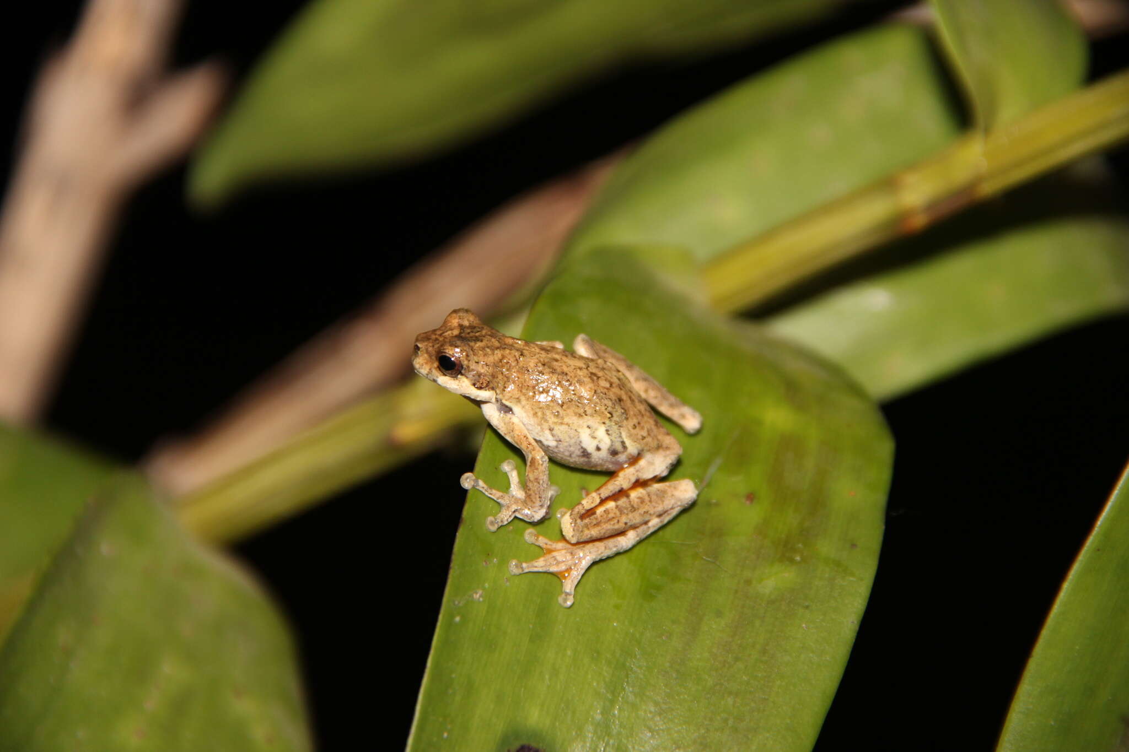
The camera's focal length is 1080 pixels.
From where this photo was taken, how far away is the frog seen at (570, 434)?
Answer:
About 0.105 m
